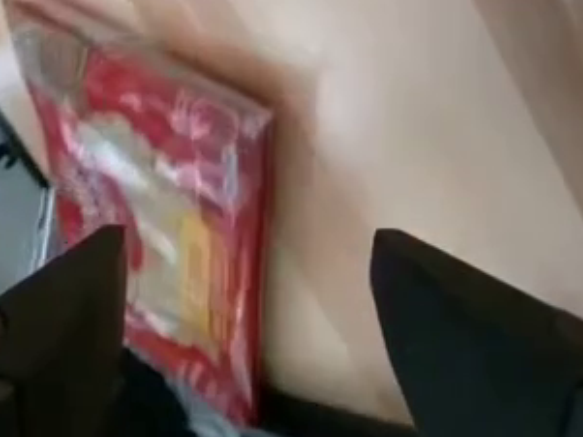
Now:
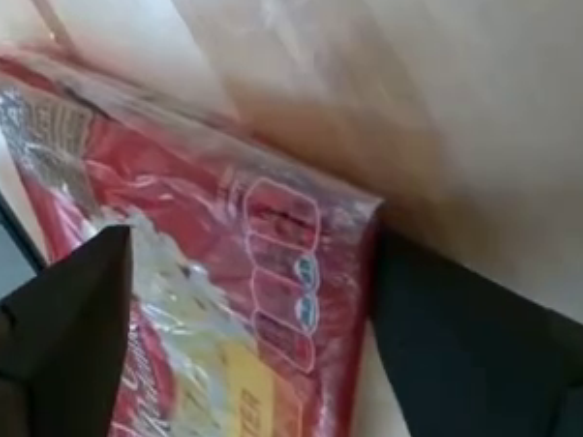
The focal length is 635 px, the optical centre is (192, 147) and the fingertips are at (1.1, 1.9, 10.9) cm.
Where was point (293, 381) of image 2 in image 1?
[223, 235]
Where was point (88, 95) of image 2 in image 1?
[86, 32]
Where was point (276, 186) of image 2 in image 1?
[210, 102]
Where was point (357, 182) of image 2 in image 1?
[267, 98]
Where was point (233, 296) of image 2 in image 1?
[183, 178]
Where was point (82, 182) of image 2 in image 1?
[86, 99]
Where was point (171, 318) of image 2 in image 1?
[142, 198]
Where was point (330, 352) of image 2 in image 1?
[244, 213]
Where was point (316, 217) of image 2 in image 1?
[234, 123]
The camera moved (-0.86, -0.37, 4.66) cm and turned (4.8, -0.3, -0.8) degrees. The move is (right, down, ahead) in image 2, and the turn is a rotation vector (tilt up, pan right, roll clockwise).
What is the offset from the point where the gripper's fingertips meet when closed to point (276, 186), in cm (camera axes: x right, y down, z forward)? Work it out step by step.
Same point in image 1: (210, 102)
Lens distortion: small
Without the rotation = (210, 102) rotated by (-4.8, 0.3, 0.8) degrees = (214, 156)
Parallax in x = 214 - 276 = -62 px
Pixels from centre = 214 - 192 = 22 px
Depth = (focal length * move right - pixels from centre * move ahead) / parallax = (635 * (-0.86) - 22 * 4.66) / (-62) = (-546.1 - 102.52) / (-62) = -648.62 / (-62) = 10.5 cm
Right of the camera = (x - centre x) * depth / focal length = (276 - 192) * 10.5 / 635 = 1.4 cm
Down from the camera = (y - centre y) * depth / focal length = (186 - 147) * 10.5 / 635 = 0.6 cm
From the fingertips = (right, down, depth) - fingertips = (1.4, 0.6, 10.5) - (1.1, 1.9, 10.9) = (0.3, -1.3, -0.4) cm
Is that point where the fingertips would close? maybe
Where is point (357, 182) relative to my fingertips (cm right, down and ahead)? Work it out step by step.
Same point in image 1: (267, 98)
Lens distortion: small
Without the rotation = (267, 98) rotated by (-4.8, 0.3, 0.8) degrees = (270, 152)
Parallax in x = 270 - 357 = -87 px
Pixels from centre = 270 - 192 = 78 px
Depth = (focal length * move right - pixels from centre * move ahead) / parallax = (635 * (-0.86) - 78 * 4.66) / (-87) = (-546.1 - 363.48) / (-87) = -909.58 / (-87) = 10.5 cm
Right of the camera = (x - centre x) * depth / focal length = (357 - 192) * 10.5 / 635 = 2.7 cm
Down from the camera = (y - centre y) * depth / focal length = (182 - 147) * 10.5 / 635 = 0.6 cm
From the fingertips = (right, down, depth) - fingertips = (2.7, 0.6, 10.5) - (1.1, 1.9, 10.9) = (1.6, -1.3, -0.4) cm
Is that point where the fingertips would close? maybe
